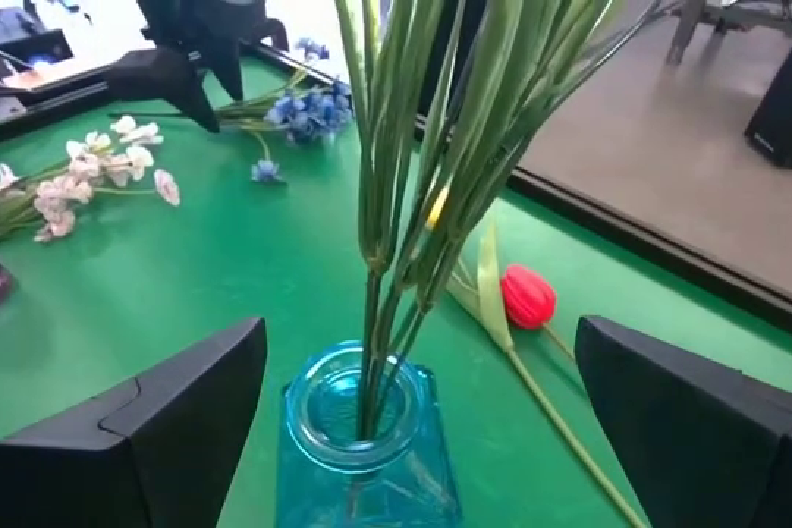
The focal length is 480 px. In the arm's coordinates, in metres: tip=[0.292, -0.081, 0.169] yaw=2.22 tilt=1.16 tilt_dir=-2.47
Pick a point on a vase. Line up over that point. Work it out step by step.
Vase: at (358, 430)
Spot straight below the gripper: (429, 481)
Error right in the picture ~ -0.024 m
Error up in the picture ~ 0.010 m
Picture right, in the arm's axes = (cos(yaw), sin(yaw)) = (cos(2.22), sin(2.22)) = (-0.605, 0.797)
Picture up, in the arm's axes = (-sin(yaw), cos(yaw)) = (-0.797, -0.605)
Move = error right * picture right + error up * picture up = -0.024 * (-0.605, 0.797) + 0.010 * (-0.797, -0.605) = (0.007, -0.025) m
New position = tip + move = (0.292, -0.081) + (0.007, -0.025) = (0.299, -0.106) m
Distance to move = sqrt(0.007**2 + (-0.025)**2) = 0.026 m
Lined up before the move (within 0.02 m)? 0.026 >= 0.02, so no
